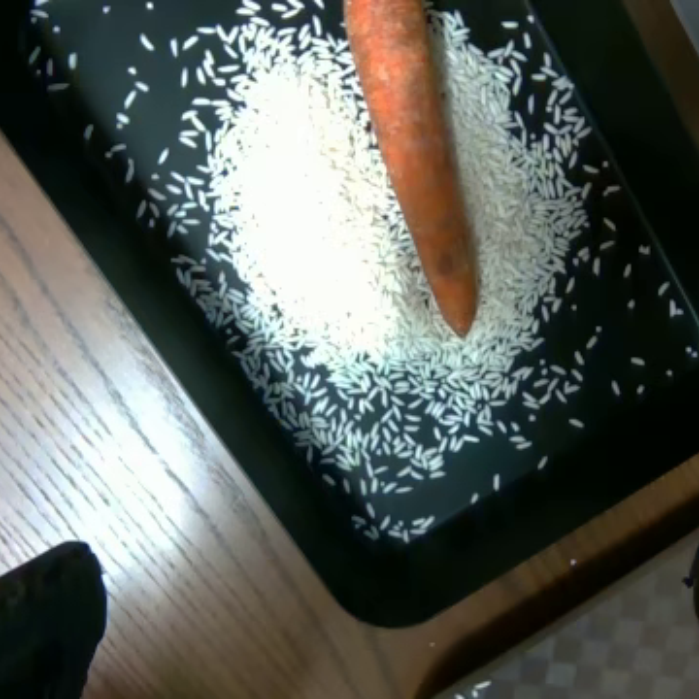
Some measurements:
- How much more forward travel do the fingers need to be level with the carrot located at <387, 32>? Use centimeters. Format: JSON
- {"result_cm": 15.8}
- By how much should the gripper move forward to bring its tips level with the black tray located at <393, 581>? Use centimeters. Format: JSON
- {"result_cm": 11.4}
